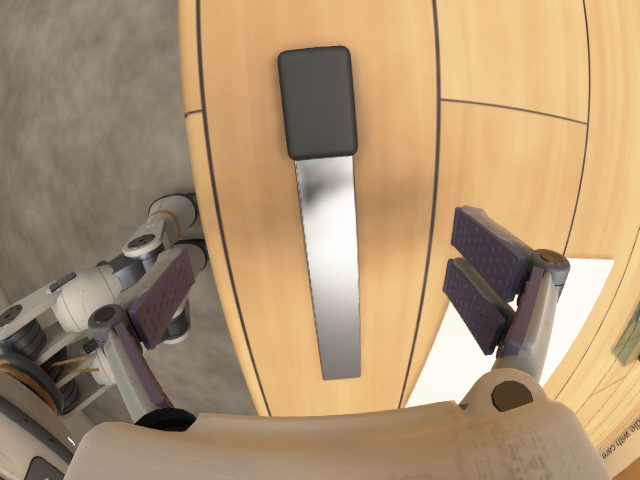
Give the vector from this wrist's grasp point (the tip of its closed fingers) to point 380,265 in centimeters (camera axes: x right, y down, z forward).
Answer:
(3.6, 0.7, 4.2)

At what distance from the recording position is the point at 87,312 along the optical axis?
16.03 inches

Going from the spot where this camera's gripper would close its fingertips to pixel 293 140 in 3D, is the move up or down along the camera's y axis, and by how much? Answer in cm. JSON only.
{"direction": "up", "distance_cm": 5.5}

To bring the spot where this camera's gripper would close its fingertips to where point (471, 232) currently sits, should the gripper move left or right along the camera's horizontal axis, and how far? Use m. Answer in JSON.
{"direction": "right", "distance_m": 0.060}

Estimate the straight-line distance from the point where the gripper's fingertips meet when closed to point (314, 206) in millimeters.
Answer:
35

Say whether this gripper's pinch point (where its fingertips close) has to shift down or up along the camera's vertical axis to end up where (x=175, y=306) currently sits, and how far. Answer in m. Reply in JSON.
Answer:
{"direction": "down", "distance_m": 0.019}

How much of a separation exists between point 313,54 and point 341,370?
0.670 ft

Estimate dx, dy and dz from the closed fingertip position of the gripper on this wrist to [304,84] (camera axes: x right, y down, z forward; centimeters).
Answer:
(-0.7, -7.9, -0.8)

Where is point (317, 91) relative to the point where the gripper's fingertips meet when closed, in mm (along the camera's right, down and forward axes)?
(-1, -76, -7)

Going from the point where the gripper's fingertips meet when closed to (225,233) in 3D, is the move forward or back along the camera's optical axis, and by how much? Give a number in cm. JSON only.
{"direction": "forward", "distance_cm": 3.2}

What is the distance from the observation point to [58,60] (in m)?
0.657

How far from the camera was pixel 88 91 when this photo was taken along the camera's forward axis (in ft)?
2.397

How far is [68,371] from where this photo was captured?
0.372 m

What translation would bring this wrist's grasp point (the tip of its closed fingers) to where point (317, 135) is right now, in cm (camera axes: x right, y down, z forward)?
(-0.1, -5.7, 0.2)

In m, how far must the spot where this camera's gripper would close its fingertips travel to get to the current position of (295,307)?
0.066

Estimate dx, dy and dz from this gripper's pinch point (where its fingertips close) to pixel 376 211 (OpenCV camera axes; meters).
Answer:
(0.031, -0.024, 0.028)

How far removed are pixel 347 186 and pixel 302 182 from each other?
2.3cm

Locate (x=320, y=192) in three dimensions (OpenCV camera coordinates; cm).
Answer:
(0.0, -2.4, 15.0)

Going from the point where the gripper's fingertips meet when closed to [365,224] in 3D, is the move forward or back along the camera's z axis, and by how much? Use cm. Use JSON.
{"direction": "forward", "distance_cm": 3.1}

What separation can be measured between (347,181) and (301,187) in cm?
2.4
